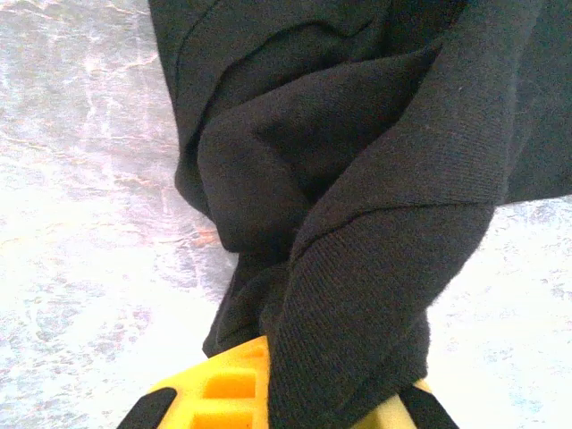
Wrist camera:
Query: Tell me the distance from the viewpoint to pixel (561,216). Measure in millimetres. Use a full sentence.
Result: The distance from the camera to pixel (561,216) is 235 millimetres.
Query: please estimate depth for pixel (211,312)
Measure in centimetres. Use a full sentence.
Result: From the lens, pixel (211,312) is about 20.2 centimetres away.
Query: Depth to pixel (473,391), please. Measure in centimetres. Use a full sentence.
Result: Pixel (473,391) appears at a camera distance of 23.5 centimetres.
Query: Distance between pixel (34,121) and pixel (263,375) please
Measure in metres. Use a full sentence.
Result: The Euclidean distance from pixel (34,121) to pixel (263,375) measures 0.184 metres.
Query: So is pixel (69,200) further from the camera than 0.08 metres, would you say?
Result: Yes.
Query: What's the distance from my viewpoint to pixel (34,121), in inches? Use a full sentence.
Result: The z-distance from the camera to pixel (34,121) is 7.1 inches.
